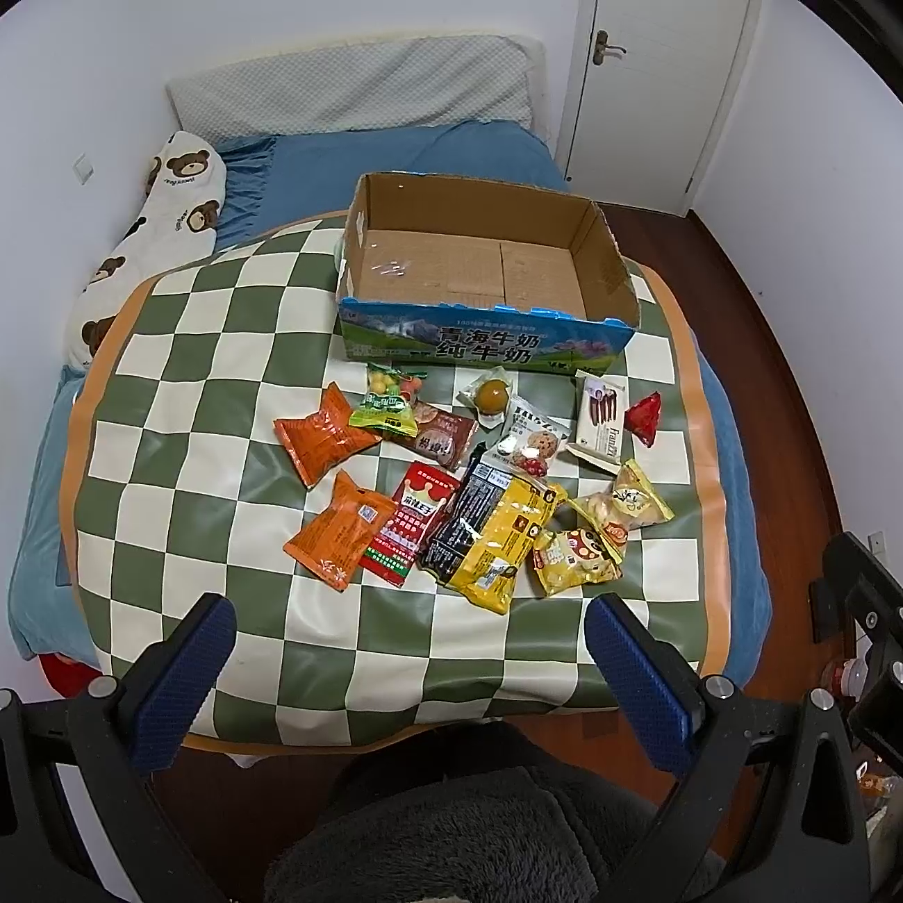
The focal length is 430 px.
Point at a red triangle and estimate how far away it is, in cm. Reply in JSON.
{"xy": [646, 416], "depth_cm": 46.6}
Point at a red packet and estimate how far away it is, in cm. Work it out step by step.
Location: (412, 522)
Endpoints: (378, 576), (437, 468)
Size in pixels = √((437 − 378)² + (576 − 468)²) = 123 px
True size ≈ 13.3 cm
Distance = focal length × true size / size in pixels = 430 × 13.3 / 123 = 46.5 cm
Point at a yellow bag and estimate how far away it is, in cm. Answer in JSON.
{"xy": [495, 548], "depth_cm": 41.5}
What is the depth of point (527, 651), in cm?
39.1
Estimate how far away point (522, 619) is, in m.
0.405
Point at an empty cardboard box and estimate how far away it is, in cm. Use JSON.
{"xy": [475, 264], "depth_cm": 54.6}
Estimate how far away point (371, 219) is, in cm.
54.3
